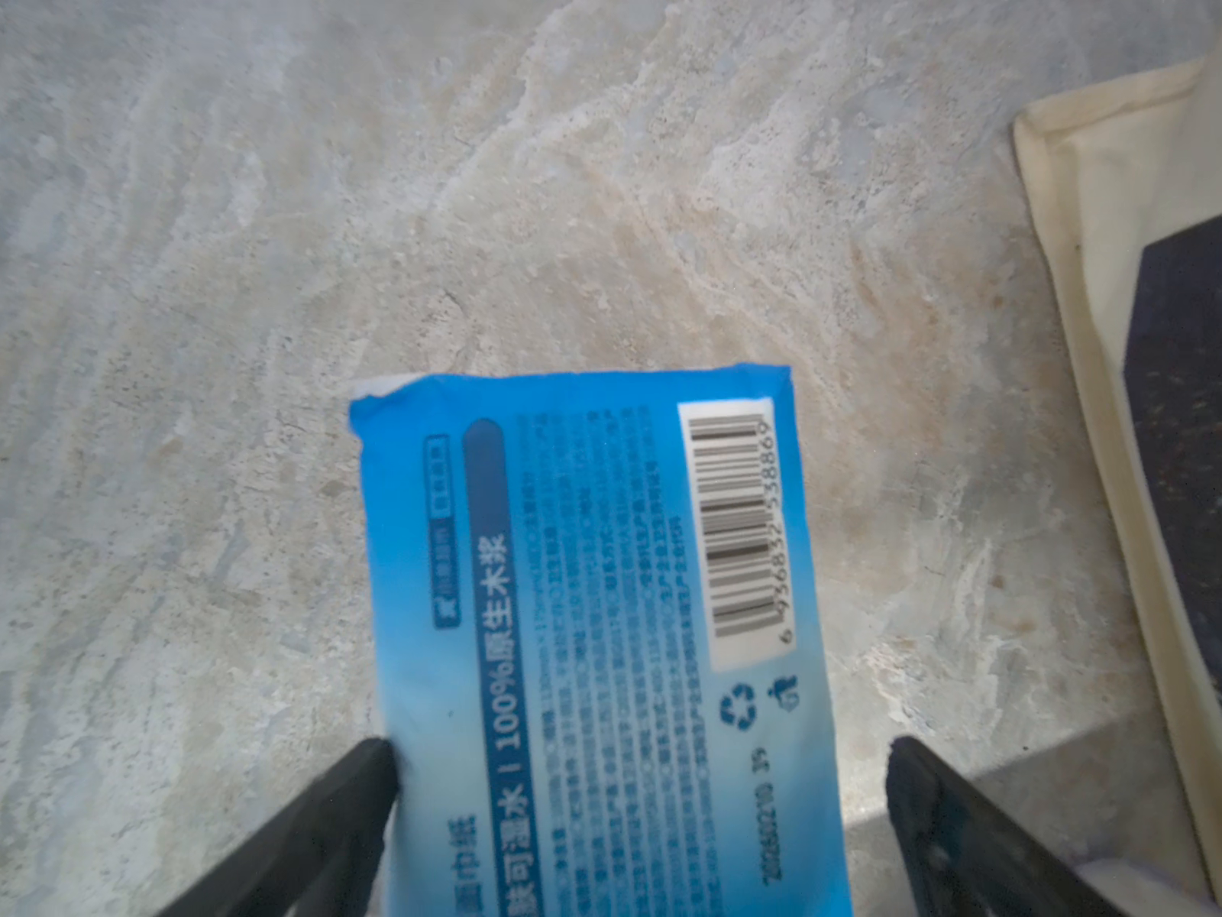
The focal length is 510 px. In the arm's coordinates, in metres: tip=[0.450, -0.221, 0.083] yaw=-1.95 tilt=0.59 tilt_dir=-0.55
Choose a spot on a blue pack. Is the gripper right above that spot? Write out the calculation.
Blue pack: at (595, 596)
Where the gripper would land: (644, 757)
Offset right in the picture: about -0.010 m
Offset up in the picture: about 0.028 m
Picture right, in the arm's axes = (cos(yaw), sin(yaw)) = (cos(-1.95), sin(-1.95)) = (-0.370, -0.929)
Picture up, in the arm's axes = (-sin(yaw), cos(yaw)) = (0.929, -0.370)
Move = offset right * picture right + offset up * picture up = -0.010 * (-0.370, -0.929) + 0.028 * (0.929, -0.370) = (0.030, -0.001) m
Goal = tip + move = (0.450, -0.221) + (0.030, -0.001) = (0.480, -0.222) m
Length of the move = sqrt(0.030^2 + (-0.001)^2) = 0.030 m
Lined up (within 0.02 m)? 0.030 >= 0.02, so no
